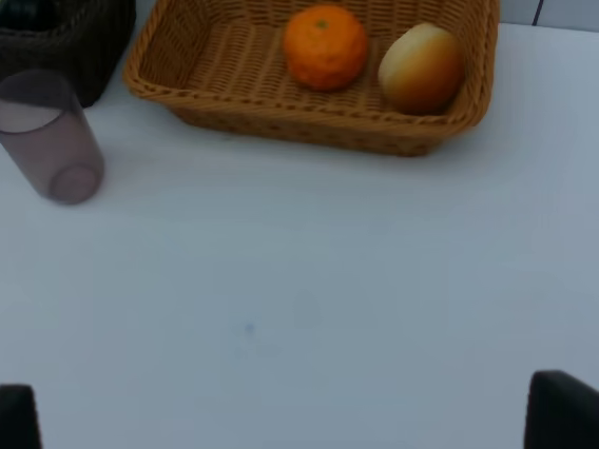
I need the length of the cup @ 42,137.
11.4 cm
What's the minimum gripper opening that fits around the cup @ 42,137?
6.5 cm
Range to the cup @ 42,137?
47.3 cm
